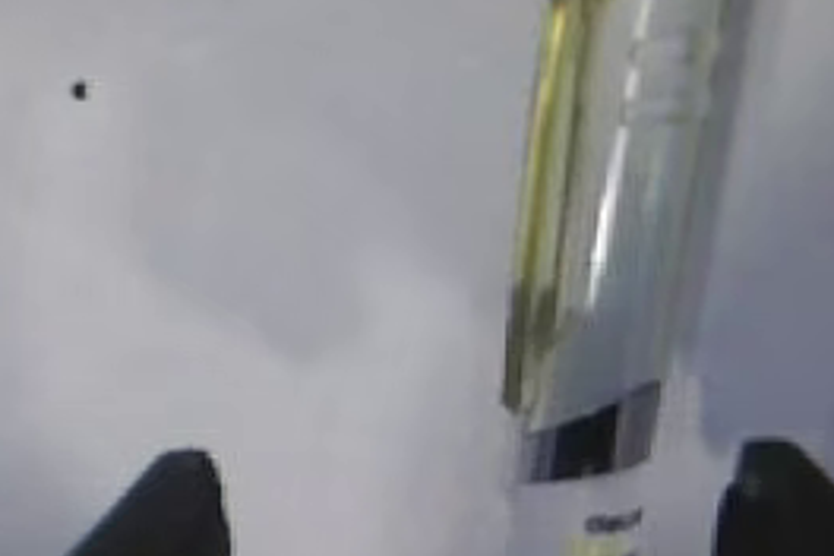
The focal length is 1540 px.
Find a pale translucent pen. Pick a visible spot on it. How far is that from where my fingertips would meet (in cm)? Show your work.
Where the fingertips would meet: at (460, 489), depth ≈ 12.1 cm
Pale translucent pen: at (620, 127), depth ≈ 13.4 cm
Forward = object depth - fingertip depth = 13.4 - 12.1 = 1.3 cm
Right of the fingertips ≈ 1.4 cm
Down from the fingertips ≈ -2.9 cm
Distance = √(forward² + right² + down²) = √(1.3² + 1.4² + (-2.9)²) = 3.5 cm
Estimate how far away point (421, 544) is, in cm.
15.2
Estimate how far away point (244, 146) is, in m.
0.151
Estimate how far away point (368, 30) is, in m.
0.146
